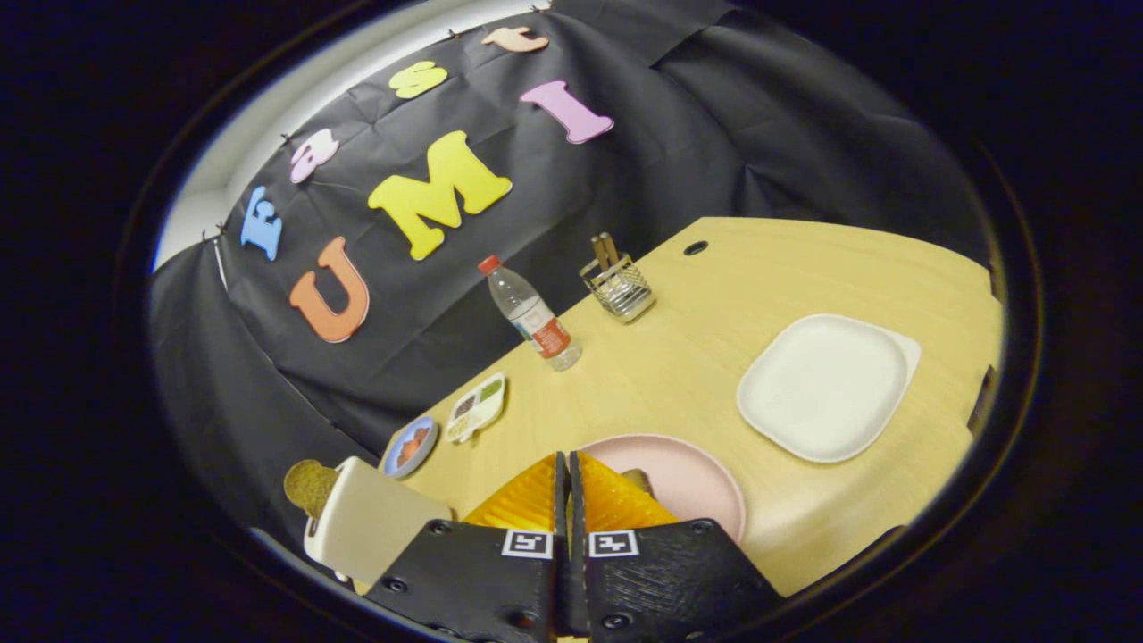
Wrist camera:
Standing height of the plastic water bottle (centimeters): 22
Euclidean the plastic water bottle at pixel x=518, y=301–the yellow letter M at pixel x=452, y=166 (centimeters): 61
